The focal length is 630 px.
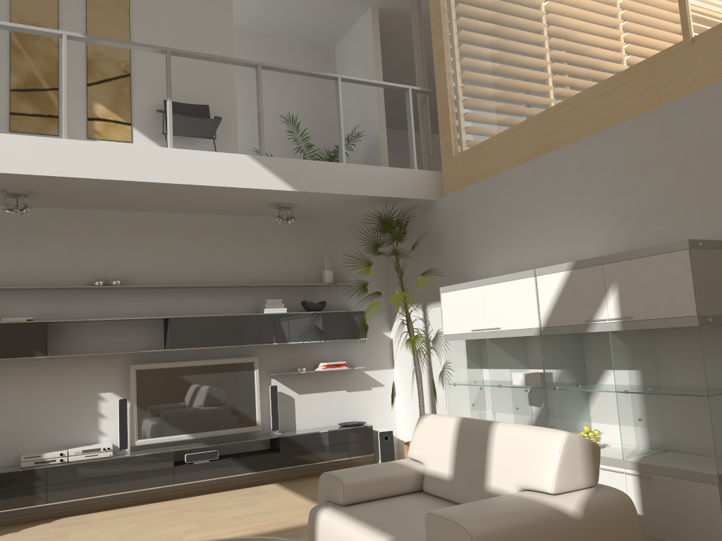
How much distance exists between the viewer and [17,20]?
577 cm

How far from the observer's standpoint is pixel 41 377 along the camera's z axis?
18.0ft

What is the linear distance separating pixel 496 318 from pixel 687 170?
171 cm

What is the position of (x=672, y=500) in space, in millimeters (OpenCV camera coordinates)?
(1749, 1294, 3514)

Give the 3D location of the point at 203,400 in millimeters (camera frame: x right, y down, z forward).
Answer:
(-1510, 1247, 5993)

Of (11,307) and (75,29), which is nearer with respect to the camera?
(11,307)

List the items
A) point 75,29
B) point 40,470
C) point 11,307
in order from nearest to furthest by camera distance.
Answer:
point 40,470, point 11,307, point 75,29

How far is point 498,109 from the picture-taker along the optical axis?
5608 millimetres

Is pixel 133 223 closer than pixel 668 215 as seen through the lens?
No

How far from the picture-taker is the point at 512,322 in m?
4.70

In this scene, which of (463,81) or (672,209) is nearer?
(672,209)

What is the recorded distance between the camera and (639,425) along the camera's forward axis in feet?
12.8

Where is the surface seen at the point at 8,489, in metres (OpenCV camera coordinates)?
(-2.82, 1.75, 5.00)

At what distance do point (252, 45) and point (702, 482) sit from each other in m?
6.97

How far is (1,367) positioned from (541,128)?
498 centimetres

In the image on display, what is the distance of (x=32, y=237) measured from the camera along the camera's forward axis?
18.4 ft

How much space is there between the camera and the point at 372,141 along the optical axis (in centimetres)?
763

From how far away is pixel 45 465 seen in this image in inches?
203

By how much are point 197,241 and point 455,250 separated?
2561mm

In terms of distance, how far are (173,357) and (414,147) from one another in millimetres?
3153

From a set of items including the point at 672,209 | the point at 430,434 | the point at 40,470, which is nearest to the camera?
the point at 430,434

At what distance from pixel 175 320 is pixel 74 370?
974 mm

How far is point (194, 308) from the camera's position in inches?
242
